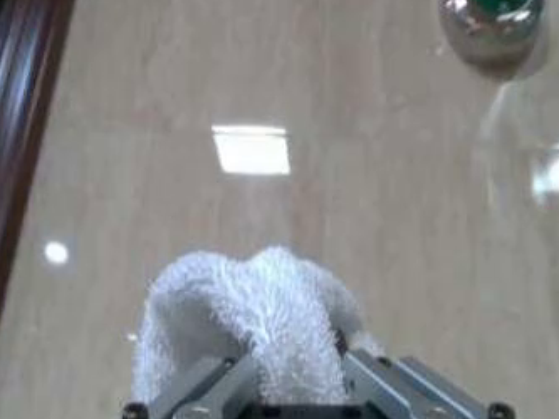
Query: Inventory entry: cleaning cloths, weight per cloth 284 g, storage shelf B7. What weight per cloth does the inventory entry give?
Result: The entry gives a weight of 284 g per cloth.
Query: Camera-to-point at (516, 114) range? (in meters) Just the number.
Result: 0.458
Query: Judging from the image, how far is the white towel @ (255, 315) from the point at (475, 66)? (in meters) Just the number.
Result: 0.388
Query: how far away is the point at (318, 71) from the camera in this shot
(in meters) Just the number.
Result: 0.486
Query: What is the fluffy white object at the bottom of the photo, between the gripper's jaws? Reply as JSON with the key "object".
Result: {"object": "towel"}
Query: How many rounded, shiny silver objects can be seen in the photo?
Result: Just one
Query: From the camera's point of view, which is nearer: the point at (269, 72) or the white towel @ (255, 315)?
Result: white towel @ (255, 315)
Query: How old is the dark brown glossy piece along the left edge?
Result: Can't tell from the photo
